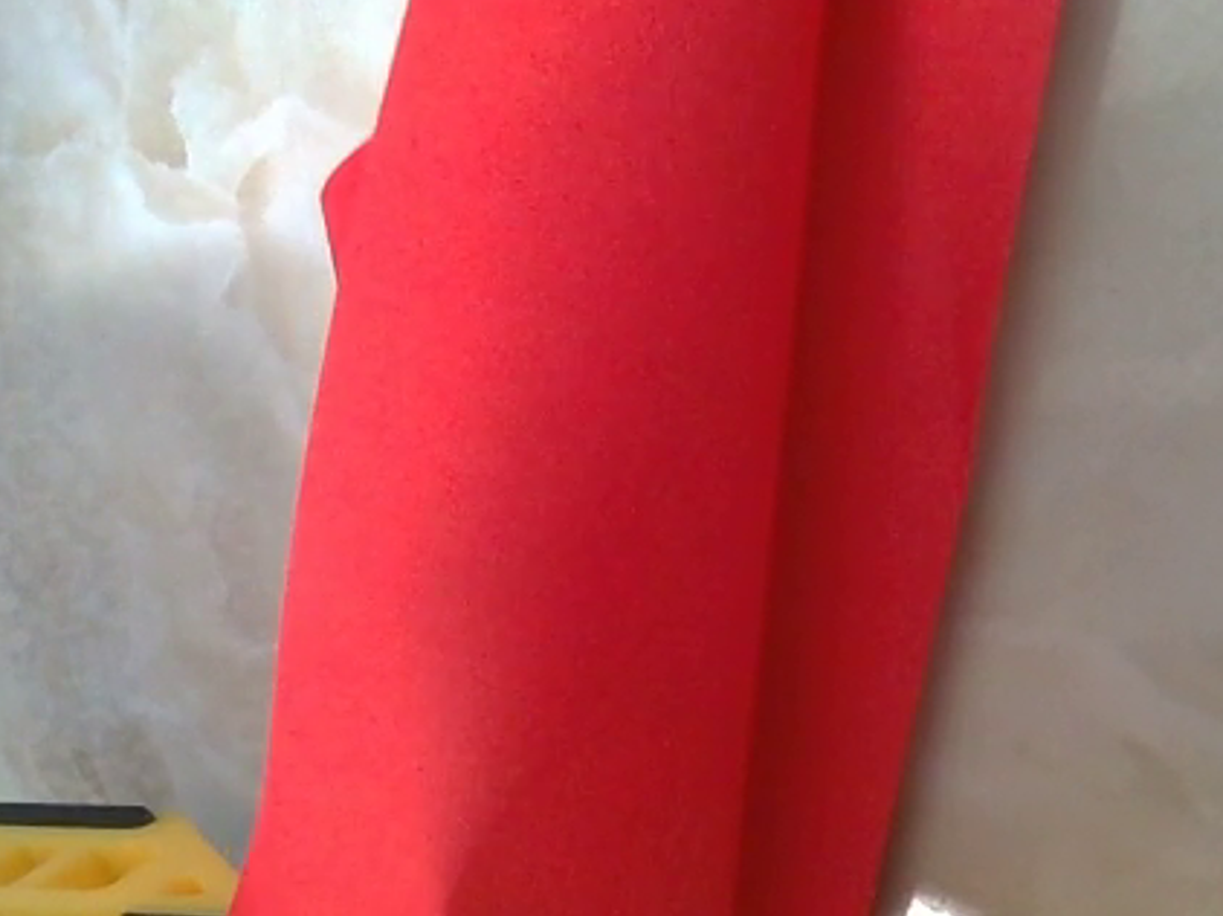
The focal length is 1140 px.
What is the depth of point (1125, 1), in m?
0.067
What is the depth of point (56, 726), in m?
0.208
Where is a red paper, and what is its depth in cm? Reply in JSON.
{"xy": [604, 549], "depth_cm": 7.6}
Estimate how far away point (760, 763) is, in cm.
8.3
